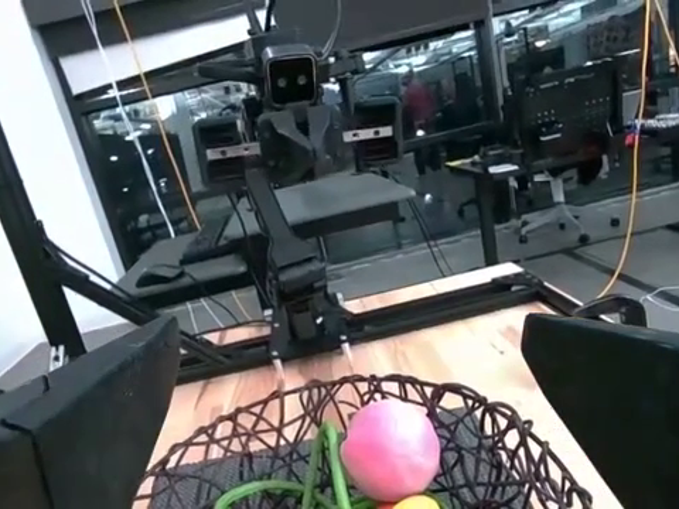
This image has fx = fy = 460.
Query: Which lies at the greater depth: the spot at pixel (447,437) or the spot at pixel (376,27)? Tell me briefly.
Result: The spot at pixel (376,27).
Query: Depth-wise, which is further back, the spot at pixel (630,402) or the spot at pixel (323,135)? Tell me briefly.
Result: The spot at pixel (323,135), I'd say.
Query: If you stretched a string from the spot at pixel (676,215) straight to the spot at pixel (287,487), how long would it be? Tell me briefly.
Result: 387.7 centimeters or so.
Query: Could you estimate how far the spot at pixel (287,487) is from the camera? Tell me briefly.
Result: Around 39.2 centimeters.
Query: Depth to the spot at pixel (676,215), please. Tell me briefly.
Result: Roughly 337.1 centimeters from the viewpoint.
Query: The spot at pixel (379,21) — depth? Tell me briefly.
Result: About 339.3 centimeters from the camera.
